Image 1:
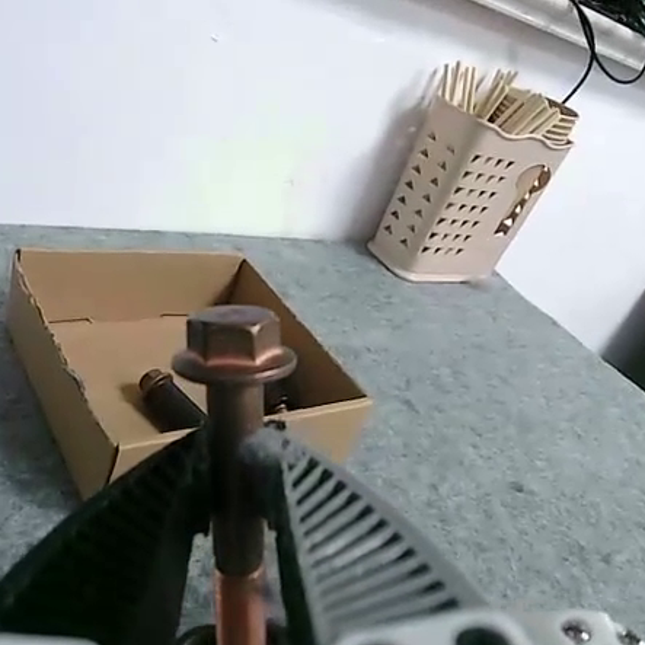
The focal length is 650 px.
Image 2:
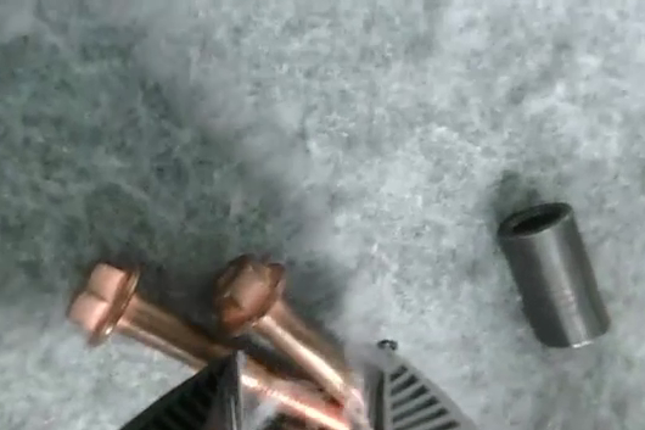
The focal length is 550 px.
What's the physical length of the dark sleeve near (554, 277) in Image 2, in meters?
0.037 m
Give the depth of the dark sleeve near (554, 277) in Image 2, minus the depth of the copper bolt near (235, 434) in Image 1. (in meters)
0.020 m
